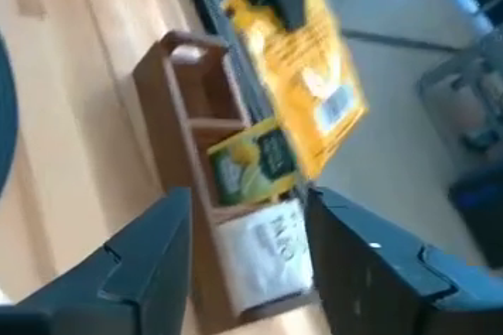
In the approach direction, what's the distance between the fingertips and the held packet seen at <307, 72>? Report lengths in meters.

0.083 m

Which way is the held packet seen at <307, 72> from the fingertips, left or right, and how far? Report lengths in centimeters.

2.6 cm right

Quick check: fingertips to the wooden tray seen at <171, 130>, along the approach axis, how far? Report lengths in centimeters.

26.1 cm

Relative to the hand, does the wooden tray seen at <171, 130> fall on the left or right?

left

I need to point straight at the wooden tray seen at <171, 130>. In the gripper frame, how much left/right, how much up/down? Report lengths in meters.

0.046 m left and 0.076 m down

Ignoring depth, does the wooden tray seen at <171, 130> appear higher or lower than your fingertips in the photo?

higher

